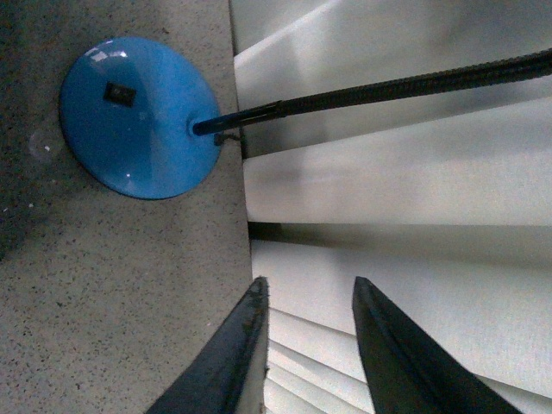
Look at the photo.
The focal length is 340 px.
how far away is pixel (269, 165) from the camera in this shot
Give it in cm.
34.6 centimeters.
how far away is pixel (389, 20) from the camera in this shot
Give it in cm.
24.3 centimeters.
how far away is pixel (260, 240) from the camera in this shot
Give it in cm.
39.8 centimeters.
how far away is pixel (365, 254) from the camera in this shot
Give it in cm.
28.8 centimeters.
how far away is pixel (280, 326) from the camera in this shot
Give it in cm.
35.3 centimeters.
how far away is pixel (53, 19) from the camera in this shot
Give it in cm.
25.9 centimeters.
